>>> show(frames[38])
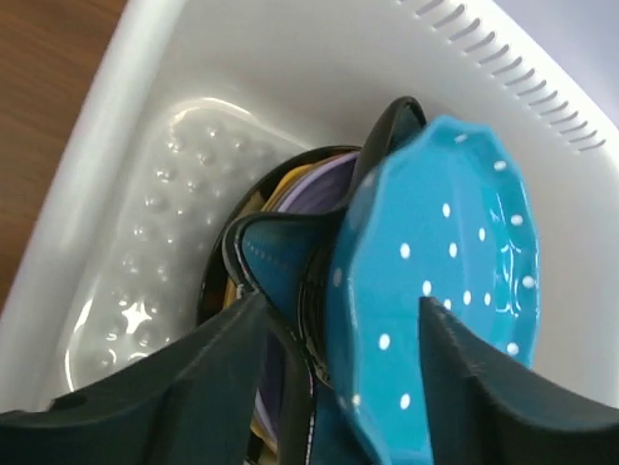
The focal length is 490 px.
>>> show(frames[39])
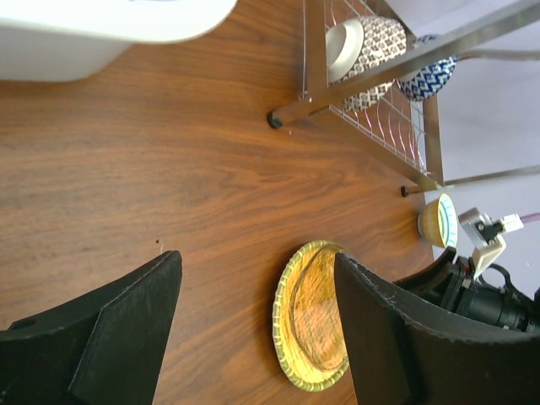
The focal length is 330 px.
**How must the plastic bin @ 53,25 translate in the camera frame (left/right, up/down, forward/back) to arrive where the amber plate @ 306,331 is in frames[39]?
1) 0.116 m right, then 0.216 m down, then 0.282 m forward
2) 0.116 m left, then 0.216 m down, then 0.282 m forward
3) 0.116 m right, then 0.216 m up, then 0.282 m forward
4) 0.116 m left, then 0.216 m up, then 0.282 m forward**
1

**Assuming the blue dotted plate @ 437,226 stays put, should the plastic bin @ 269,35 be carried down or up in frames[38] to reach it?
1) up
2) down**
2

